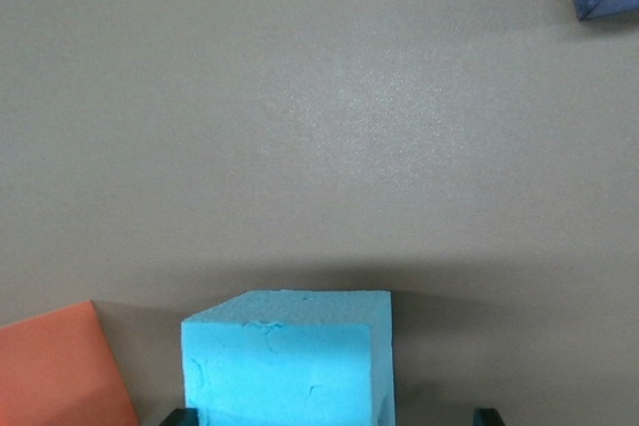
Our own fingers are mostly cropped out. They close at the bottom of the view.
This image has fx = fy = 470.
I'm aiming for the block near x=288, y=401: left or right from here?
left
